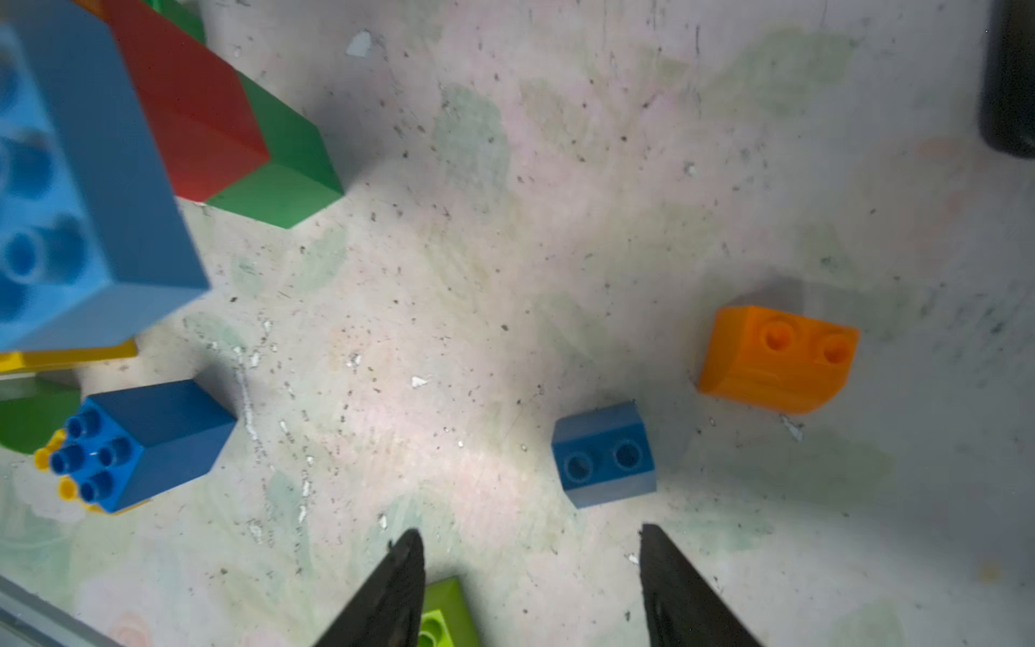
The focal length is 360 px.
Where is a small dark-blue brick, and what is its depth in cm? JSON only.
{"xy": [605, 455], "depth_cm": 12.0}
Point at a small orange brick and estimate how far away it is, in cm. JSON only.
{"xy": [778, 359], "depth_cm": 11.0}
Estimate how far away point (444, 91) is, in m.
0.154
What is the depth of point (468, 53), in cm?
15.2
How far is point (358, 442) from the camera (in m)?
0.165
